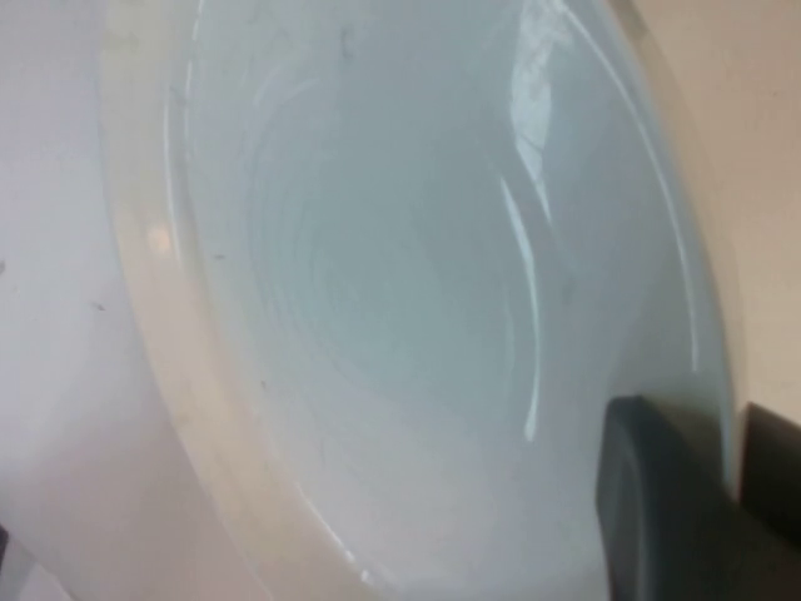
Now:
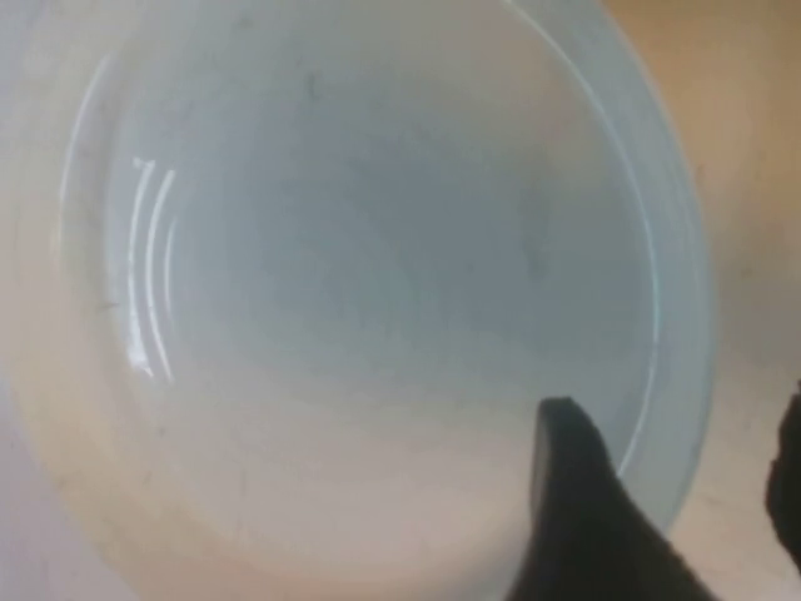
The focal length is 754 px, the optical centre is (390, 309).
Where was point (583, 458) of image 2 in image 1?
on the gripper
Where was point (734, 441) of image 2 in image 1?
out of view
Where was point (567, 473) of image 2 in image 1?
on the gripper
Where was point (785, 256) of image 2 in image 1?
out of view
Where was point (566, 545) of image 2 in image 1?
on the gripper
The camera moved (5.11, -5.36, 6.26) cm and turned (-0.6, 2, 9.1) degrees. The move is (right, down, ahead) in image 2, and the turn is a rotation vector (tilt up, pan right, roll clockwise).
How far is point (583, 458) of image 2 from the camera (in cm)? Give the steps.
Match in image 1: it moves with the camera, so can't triangulate
Estimated depth ≈ 9.3 cm
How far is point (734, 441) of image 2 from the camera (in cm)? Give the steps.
Match in image 1: out of view, so can't triangulate
Estimated depth ≈ 15.5 cm
